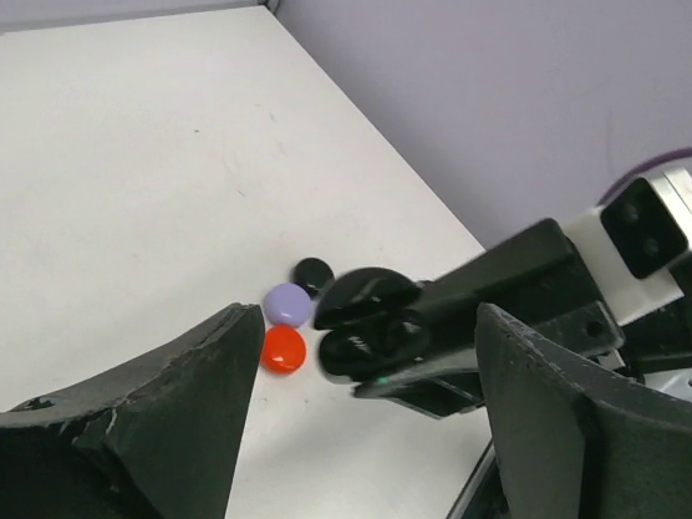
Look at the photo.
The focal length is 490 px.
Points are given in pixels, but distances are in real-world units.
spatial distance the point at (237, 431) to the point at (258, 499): 13.4 in.
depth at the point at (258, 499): 16.7 in.
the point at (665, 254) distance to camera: 8.3 in.
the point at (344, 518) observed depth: 17.7 in.
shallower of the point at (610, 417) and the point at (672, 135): The point at (610, 417).
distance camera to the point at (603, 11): 22.2 in.
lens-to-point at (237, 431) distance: 5.0 in.
